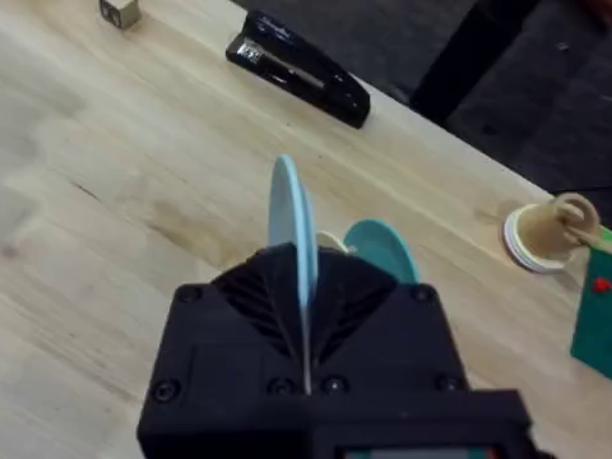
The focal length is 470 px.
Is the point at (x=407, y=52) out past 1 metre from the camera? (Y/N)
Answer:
Y
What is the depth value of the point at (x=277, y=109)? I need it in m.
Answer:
0.545
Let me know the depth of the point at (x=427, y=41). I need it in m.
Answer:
1.907
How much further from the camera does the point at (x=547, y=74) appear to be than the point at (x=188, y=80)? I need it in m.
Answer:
1.538
